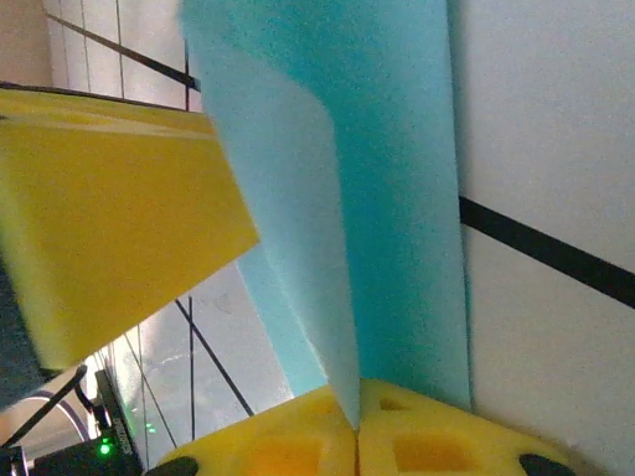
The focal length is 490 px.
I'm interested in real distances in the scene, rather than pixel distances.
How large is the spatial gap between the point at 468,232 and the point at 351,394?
0.031 meters

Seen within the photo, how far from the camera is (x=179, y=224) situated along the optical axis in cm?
7.3

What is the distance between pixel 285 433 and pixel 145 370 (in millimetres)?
274

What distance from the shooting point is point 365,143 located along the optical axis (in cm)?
8.1

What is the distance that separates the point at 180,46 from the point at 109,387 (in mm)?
399

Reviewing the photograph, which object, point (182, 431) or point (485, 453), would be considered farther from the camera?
point (182, 431)

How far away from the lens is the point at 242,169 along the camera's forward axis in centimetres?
7.7

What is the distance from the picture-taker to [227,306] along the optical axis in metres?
0.172

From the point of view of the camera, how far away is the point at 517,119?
0.210ft

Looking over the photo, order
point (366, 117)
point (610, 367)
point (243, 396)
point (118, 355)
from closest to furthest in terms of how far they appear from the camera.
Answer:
point (610, 367) → point (366, 117) → point (243, 396) → point (118, 355)

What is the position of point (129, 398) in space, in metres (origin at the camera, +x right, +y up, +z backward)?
(-0.148, -0.127, -0.397)

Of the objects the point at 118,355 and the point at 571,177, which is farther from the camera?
the point at 118,355

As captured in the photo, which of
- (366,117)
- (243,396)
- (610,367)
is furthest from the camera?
(243,396)

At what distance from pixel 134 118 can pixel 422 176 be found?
0.178 feet

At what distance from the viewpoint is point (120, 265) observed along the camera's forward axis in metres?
0.069

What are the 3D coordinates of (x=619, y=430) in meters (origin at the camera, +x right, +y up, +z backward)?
(0.038, -0.024, -0.059)

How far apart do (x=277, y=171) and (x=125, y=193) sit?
2.2 cm

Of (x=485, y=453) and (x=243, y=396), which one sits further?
(x=243, y=396)

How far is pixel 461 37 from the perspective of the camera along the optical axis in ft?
0.228

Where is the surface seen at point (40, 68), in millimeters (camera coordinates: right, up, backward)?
(-290, 177, -520)

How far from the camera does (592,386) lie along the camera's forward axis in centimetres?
6.1

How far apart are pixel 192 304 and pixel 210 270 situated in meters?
0.136

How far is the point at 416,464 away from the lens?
0.072 meters
